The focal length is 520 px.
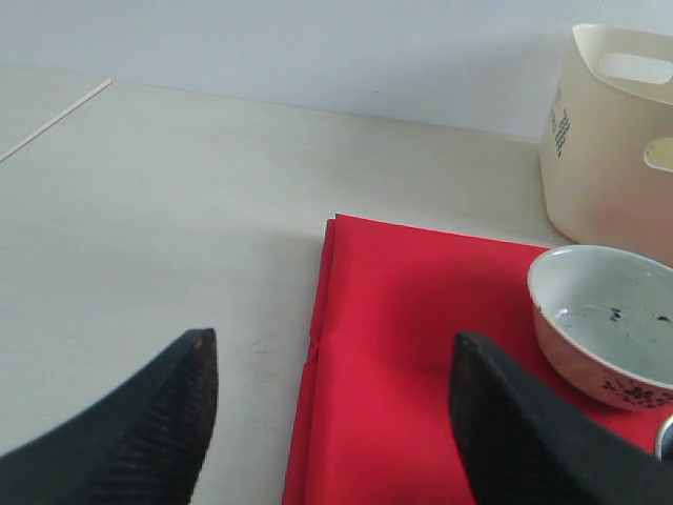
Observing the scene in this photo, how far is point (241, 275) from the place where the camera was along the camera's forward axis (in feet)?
1.31

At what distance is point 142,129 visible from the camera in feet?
1.91

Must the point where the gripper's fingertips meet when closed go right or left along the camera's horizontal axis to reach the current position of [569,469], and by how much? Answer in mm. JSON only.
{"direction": "right", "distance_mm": 28}

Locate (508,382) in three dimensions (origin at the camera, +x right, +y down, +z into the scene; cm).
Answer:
(3.1, 2.7, 9.2)

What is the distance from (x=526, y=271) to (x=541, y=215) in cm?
13.2

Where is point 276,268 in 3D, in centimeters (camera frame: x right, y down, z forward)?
(-4.6, 3.1, 40.9)

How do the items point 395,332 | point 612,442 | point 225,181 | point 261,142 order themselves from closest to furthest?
point 612,442 < point 395,332 < point 225,181 < point 261,142

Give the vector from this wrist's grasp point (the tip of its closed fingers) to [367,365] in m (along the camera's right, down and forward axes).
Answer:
(0.019, 0.052, 0.200)

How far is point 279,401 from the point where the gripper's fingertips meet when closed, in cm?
20.7

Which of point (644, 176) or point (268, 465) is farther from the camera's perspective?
point (644, 176)

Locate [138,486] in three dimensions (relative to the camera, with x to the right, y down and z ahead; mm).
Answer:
(-28, 37, 75)

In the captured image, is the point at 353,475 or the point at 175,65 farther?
the point at 175,65

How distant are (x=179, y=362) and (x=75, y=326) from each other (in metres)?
0.29

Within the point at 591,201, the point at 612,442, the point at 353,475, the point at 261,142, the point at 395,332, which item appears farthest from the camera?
the point at 261,142

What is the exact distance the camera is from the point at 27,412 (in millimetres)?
291

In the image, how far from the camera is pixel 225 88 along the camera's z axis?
2.214ft

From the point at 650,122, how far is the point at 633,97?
22mm

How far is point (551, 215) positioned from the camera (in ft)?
1.60

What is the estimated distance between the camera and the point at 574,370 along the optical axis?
0.30 metres

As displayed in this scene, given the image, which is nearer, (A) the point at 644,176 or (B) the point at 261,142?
(A) the point at 644,176

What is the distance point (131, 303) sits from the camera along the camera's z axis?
1.200ft

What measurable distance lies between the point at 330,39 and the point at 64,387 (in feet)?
1.55

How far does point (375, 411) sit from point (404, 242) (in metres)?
0.15

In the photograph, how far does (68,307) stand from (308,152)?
0.988 ft

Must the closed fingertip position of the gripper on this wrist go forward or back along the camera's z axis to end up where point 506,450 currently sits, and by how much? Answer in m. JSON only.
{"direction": "back", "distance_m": 0.031}

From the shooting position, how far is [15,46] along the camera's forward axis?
2.237ft

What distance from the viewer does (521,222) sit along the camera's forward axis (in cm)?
49.5
